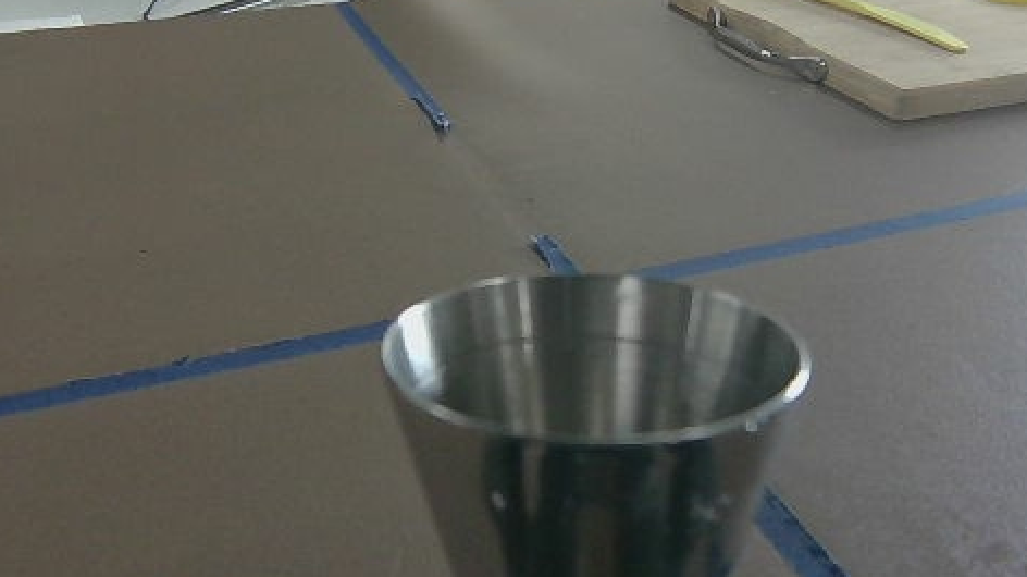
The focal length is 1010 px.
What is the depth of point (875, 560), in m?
0.24
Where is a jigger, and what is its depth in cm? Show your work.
Pixel: (586, 499)
Edge pixels: (416, 471), (764, 471)
Span in pixels = 764 - 416 = 348 px
True span ~ 5.6 cm
Depth = focal length * true span / span in pixels = 1010 * 5.6 / 348 = 16.3 cm
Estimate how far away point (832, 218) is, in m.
0.41
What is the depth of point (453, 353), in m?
0.19
